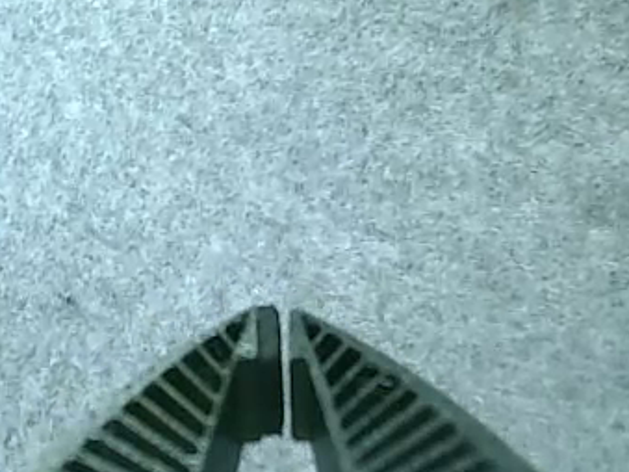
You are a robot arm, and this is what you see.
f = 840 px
The direct distance between the surface at (511, 0) and the surface at (80, 458) works out to 22.2 centimeters.
Looking through the camera, the surface at (372, 210) is about 27.9 centimeters away.
The distance between the lens and the surface at (284, 162) is 29.6 centimeters.
Between the surface at (505, 303) and the surface at (80, 458), the one that lies farther from the camera is the surface at (505, 303).
The distance from the camera to the surface at (511, 0) is 27.2 centimeters.
The photo places the surface at (394, 290) at a depth of 27.0 centimeters.
From the viewpoint of this photo, the surface at (114, 376) is 30.8 centimeters away.
